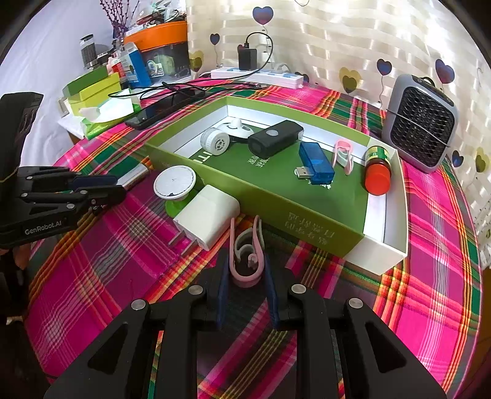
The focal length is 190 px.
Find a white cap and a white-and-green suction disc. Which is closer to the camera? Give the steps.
White cap: at (215, 141), depth ≈ 18.1 cm
White-and-green suction disc: at (175, 183), depth ≈ 13.2 cm
Depths: 13.2 < 18.1
Closer: white-and-green suction disc
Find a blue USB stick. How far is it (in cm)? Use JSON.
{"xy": [316, 164], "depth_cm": 16.4}
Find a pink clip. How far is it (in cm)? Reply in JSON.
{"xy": [245, 261], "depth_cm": 12.0}
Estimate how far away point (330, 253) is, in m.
0.12
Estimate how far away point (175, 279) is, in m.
0.12
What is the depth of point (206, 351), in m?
0.09
